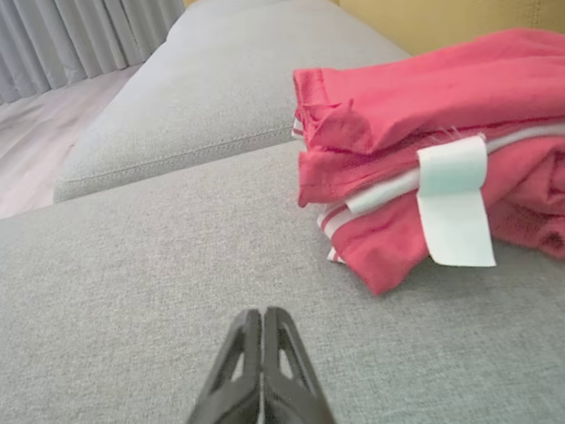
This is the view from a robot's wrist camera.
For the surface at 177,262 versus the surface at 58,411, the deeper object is the surface at 177,262.
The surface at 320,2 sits 1.323 m from the camera.
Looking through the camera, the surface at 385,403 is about 0.154 m away.
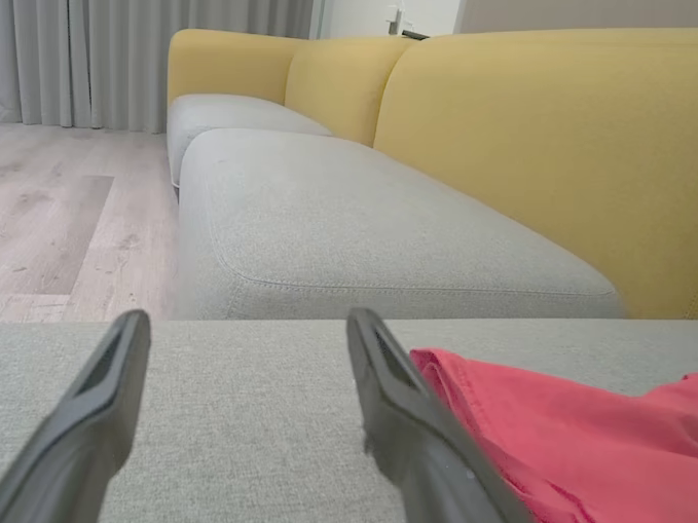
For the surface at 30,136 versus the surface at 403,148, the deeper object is the surface at 30,136.
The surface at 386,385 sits 0.085 m from the camera.
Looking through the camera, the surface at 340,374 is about 0.324 m away.
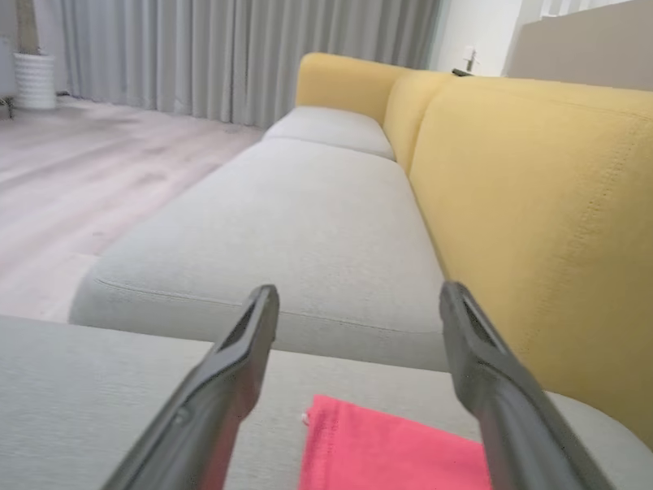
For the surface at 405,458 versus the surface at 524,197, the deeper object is the surface at 524,197.
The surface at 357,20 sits 3.261 m from the camera.
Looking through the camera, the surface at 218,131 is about 3.210 m away.
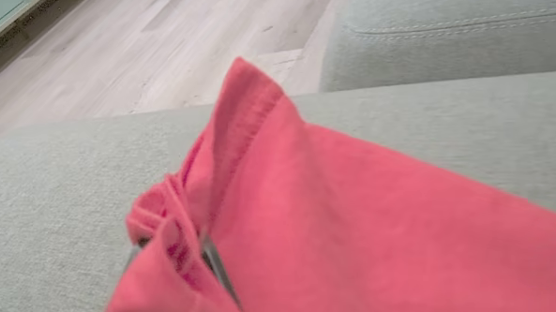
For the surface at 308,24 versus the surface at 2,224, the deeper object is the surface at 308,24.
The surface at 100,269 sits 0.238 m from the camera.
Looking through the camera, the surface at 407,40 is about 0.457 m away.
